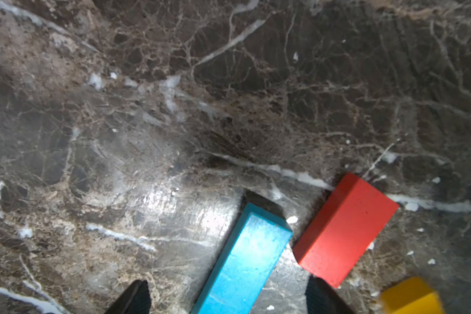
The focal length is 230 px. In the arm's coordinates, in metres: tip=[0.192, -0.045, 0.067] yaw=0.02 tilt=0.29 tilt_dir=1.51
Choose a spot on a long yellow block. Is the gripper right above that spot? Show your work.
Long yellow block: pixel (411, 303)
Where the gripper would land: (222, 222)
Gap right in the image ≈ 0.121 m
Gap up in the image ≈ -0.046 m
Image right, in the arm's axes = (cos(yaw), sin(yaw)) = (cos(0.02), sin(0.02)) = (1.000, 0.020)
Image up, in the arm's axes = (-sin(yaw), cos(yaw)) = (-0.020, 1.000)
Move = gap right × image right + gap up × image up = 0.121 × (1.000, 0.020) + (-0.046) × (-0.020, 1.000) = (0.122, -0.044) m
Goal = tip + move = (0.192, -0.045) + (0.122, -0.044) = (0.314, -0.089) m
Distance to move = √(0.122² + (-0.044)²) = 0.130 m
Lined up (within 0.02 m)? 0.130 ≥ 0.02, so no
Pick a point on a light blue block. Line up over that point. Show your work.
Light blue block: pixel (261, 235)
Where the gripper would land: (222, 222)
Gap right in the image ≈ 0.023 m
Gap up in the image ≈ 0.000 m
Image right, in the arm's axes = (cos(yaw), sin(yaw)) = (cos(0.02), sin(0.02)) = (1.000, 0.020)
Image up, in the arm's axes = (-sin(yaw), cos(yaw)) = (-0.020, 1.000)
Move = gap right × image right + gap up × image up = 0.023 × (1.000, 0.020) + 0.000 × (-0.020, 1.000) = (0.023, 0.000) m
Goal = tip + move = (0.192, -0.045) + (0.023, 0.000) = (0.215, -0.045) m
Distance to move = √(0.023² + 0.000²) = 0.023 m
Already lined up (within 0.02 m)? 0.023 ≥ 0.02, so no
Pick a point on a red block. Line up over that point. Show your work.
Red block: pixel (356, 213)
Where the gripper would land: (222, 222)
Gap right in the image ≈ 0.077 m
Gap up in the image ≈ 0.012 m
Image right, in the arm's axes = (cos(yaw), sin(yaw)) = (cos(0.02), sin(0.02)) = (1.000, 0.020)
Image up, in the arm's axes = (-sin(yaw), cos(yaw)) = (-0.020, 1.000)
Move = gap right × image right + gap up × image up = 0.077 × (1.000, 0.020) + 0.012 × (-0.020, 1.000) = (0.077, 0.014) m
Goal = tip + move = (0.192, -0.045) + (0.077, 0.014) = (0.269, -0.031) m
Distance to move = √(0.077² + 0.014²) = 0.078 m
Already lined up (within 0.02 m)? 0.078 ≥ 0.02, so no
